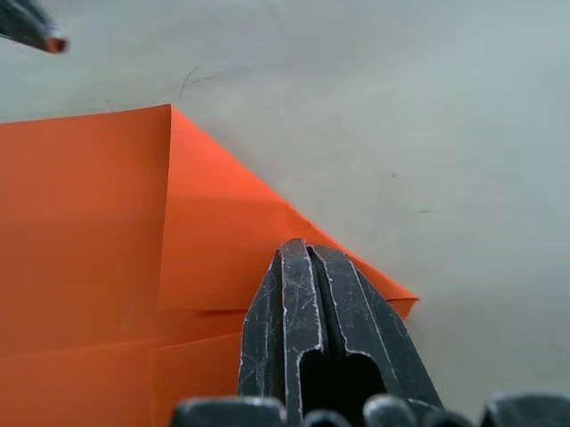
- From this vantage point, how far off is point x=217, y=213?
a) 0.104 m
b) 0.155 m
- a
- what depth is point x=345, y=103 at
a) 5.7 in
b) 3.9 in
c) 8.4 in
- a
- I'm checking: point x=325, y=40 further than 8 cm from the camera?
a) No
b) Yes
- b
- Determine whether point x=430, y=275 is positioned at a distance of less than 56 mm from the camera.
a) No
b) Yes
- a
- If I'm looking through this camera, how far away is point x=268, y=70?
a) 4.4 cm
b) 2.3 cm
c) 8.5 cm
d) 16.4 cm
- d
